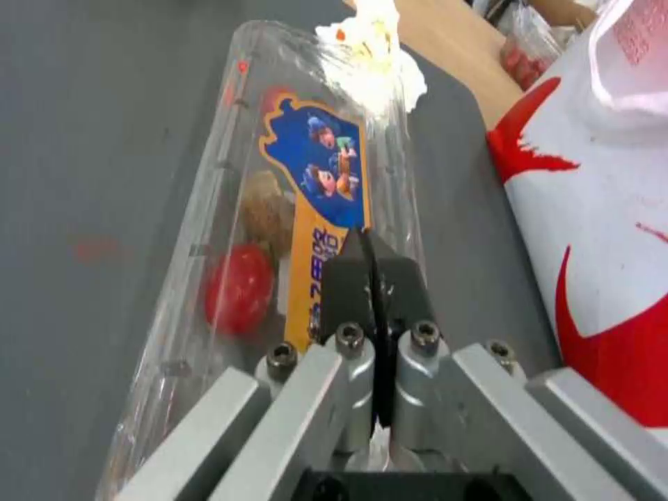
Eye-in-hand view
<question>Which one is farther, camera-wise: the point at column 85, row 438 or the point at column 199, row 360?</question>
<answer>point at column 199, row 360</answer>
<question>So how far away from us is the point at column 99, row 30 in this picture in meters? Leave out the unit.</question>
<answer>0.181</answer>
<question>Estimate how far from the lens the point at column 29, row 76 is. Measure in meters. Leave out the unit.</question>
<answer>0.152</answer>
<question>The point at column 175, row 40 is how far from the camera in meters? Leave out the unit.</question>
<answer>0.205</answer>
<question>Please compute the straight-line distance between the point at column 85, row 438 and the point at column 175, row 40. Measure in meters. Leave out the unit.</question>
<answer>0.171</answer>
